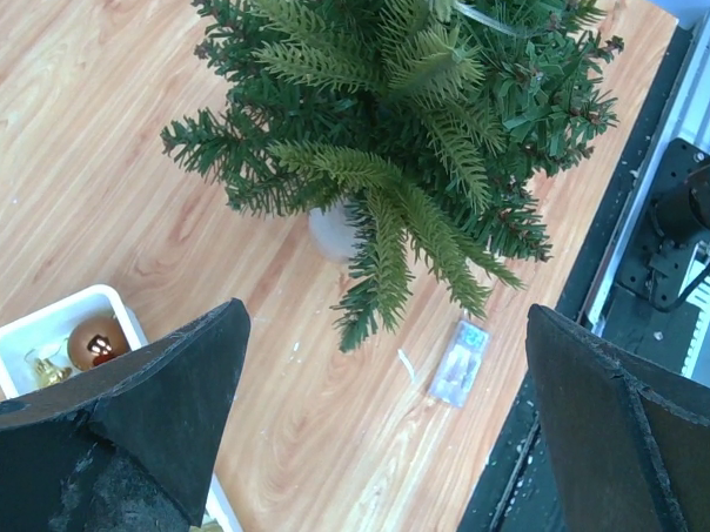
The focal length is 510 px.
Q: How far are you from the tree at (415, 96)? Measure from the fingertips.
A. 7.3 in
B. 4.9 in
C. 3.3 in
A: C.
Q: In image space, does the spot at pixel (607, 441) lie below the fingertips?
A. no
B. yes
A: B.
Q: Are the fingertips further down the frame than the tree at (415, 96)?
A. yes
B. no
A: A.
